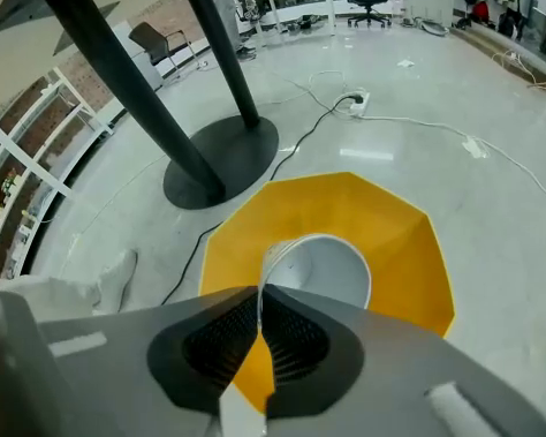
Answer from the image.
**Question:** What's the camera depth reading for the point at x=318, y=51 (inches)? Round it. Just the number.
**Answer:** 44

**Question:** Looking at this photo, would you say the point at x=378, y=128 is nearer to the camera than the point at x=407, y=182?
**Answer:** no

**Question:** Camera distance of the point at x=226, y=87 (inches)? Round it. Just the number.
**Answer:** 44

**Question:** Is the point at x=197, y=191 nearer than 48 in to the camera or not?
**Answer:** yes

